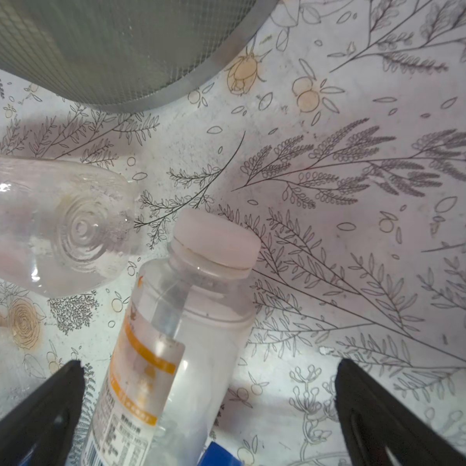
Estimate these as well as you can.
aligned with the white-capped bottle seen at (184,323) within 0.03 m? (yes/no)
yes
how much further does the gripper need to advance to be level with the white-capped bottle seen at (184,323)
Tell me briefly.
0.014 m from the fingertips.
